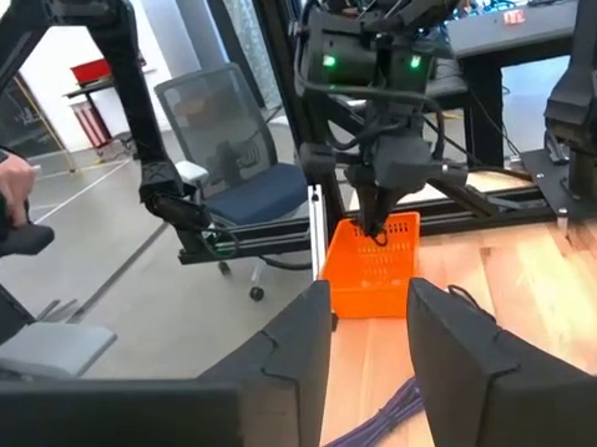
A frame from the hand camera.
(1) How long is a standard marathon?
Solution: About 42.2 km
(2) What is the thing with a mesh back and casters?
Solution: An office chair
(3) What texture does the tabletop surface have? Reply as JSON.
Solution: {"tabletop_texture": "wood grain"}
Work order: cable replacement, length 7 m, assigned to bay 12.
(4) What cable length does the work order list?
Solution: 7 m
(5) Estimate the distance from the camera to point (x=135, y=255). Tell me briefly.
Solution: Roughly 9.2 ft.
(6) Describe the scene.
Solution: A dark gripper reaches over a light wooden tabletop with an orange plastic basket and a dark bundle of cable or cord on it. Black robotic equipment with two green lights stands behind the table. An office chair with a mesh back sits on the grey floor to the left.
